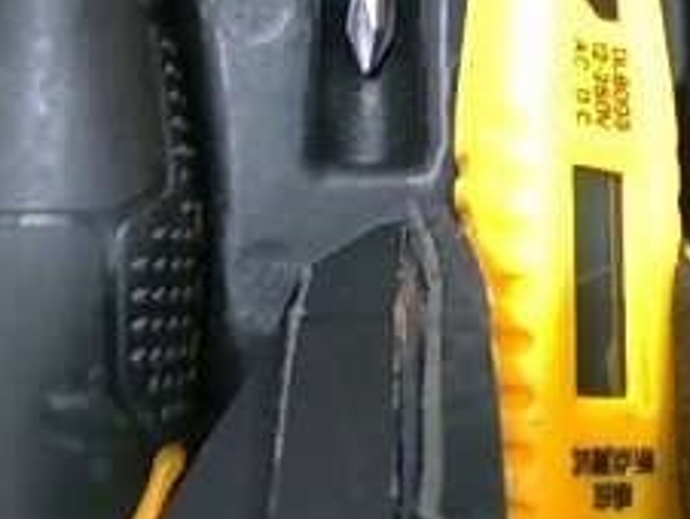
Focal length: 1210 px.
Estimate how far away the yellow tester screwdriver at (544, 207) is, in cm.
9.9
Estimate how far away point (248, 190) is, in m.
0.099
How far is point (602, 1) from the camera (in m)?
0.098
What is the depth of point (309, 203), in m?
0.100
